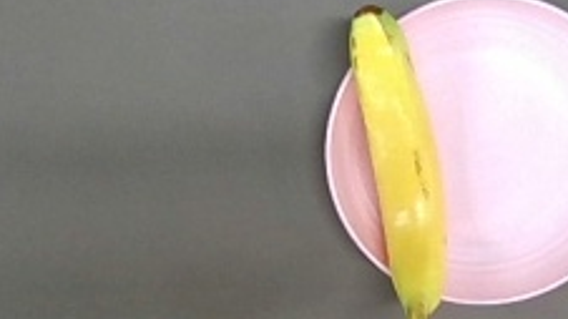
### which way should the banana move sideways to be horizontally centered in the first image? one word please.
Left.

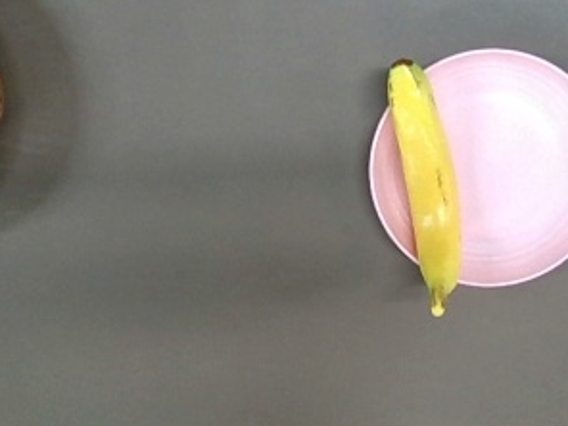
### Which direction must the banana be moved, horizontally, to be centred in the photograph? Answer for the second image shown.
Left.

